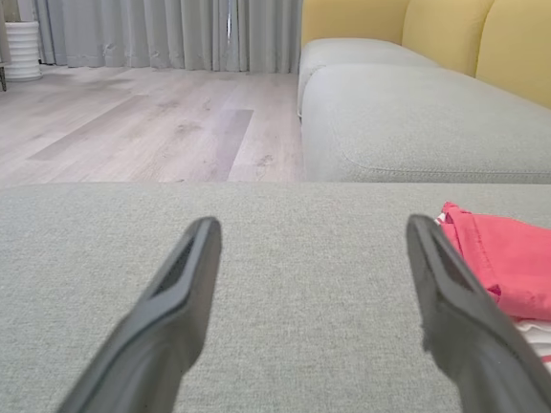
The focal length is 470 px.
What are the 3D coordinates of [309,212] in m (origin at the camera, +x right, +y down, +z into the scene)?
(0.031, 0.005, 0.417)

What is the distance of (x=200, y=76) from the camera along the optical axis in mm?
3369

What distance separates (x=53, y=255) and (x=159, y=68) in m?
3.65

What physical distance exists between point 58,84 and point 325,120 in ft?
8.42

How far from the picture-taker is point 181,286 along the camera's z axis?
0.08 metres

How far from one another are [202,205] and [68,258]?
129 mm

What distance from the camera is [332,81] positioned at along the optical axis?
4.217 ft

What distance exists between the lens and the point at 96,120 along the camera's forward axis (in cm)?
217.8

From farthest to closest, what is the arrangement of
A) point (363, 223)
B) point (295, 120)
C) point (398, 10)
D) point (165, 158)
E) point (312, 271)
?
point (398, 10), point (295, 120), point (165, 158), point (363, 223), point (312, 271)

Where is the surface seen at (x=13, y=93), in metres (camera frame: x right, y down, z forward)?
(-1.487, -0.649, 2.730)

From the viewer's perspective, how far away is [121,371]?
67 mm

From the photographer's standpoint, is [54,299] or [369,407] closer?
[369,407]

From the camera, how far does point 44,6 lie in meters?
3.59

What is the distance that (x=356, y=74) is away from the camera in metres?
1.33

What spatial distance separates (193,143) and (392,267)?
162.1 centimetres

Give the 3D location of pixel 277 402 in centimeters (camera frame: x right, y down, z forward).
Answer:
(0.1, 9.5, 22.9)

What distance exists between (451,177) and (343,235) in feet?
1.20

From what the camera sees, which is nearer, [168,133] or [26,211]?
[26,211]

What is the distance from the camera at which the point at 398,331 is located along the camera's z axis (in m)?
0.27

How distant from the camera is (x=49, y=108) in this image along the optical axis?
2402 mm

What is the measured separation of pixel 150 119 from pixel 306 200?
6.344 ft

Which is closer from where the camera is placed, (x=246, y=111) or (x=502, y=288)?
(x=502, y=288)

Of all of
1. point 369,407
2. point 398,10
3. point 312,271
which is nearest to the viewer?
point 369,407
